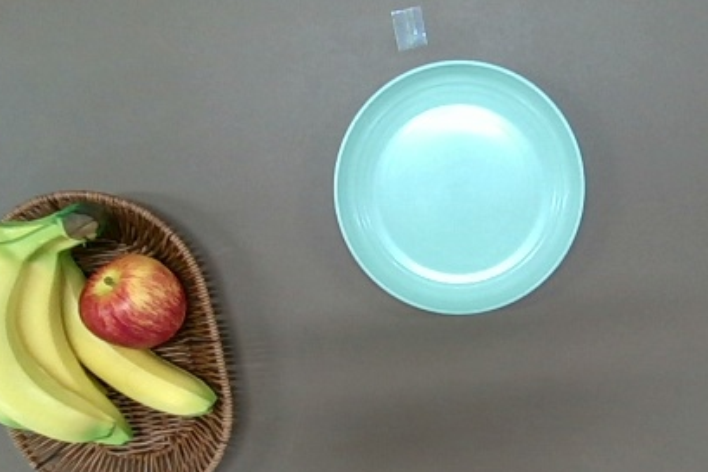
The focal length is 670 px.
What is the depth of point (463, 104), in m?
0.53
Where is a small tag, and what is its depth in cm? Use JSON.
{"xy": [409, 28], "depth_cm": 52.4}
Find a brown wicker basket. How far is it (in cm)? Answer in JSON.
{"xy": [125, 467], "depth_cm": 59.9}
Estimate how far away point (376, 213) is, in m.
0.55
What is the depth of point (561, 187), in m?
0.53
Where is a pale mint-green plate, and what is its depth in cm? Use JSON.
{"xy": [461, 185], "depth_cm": 54.3}
